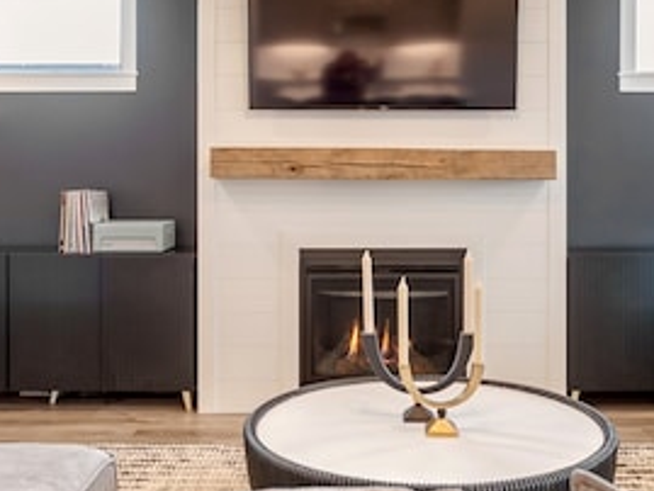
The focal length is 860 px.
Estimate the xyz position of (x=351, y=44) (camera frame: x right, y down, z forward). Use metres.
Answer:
(0.12, -0.98, 4.10)

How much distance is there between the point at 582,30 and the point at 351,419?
9.38ft

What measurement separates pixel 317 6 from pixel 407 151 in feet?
2.73

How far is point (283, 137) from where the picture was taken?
4.20 m

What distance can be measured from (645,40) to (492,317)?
1763mm

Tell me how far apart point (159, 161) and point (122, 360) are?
108 cm

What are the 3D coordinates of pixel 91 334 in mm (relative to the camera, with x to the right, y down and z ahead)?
(-1132, 411, 4331)

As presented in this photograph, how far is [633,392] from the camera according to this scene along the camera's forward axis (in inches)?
172

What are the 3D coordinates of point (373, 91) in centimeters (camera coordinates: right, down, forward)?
(23, -76, 412)

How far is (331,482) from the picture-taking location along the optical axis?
6.60 feet

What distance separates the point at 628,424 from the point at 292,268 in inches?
68.0

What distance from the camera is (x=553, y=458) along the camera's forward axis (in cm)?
217

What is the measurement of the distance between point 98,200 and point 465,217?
1.90 m

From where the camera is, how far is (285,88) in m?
4.14

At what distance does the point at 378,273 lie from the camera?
4.17 meters

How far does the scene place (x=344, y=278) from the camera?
4216mm

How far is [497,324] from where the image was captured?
4.19 metres

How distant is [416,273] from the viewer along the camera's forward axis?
4.19 meters
